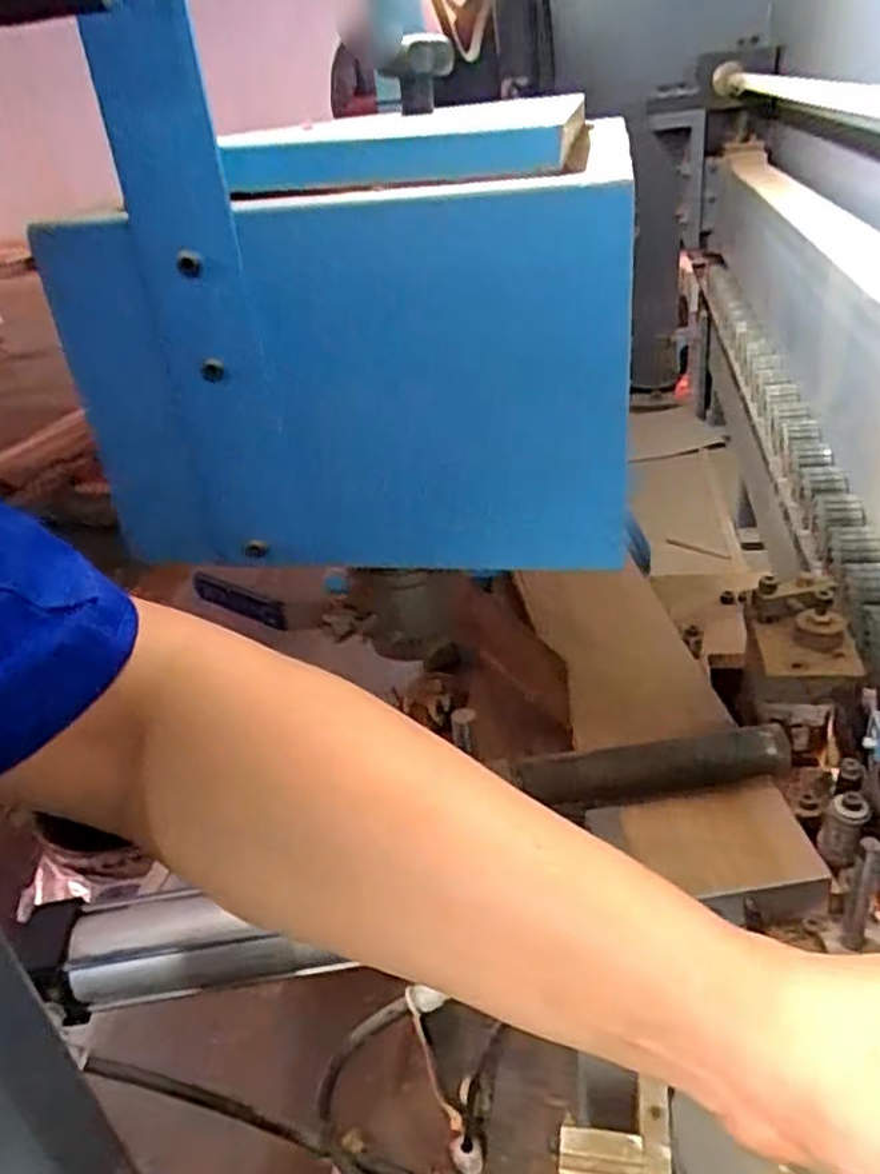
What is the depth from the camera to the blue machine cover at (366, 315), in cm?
41.3
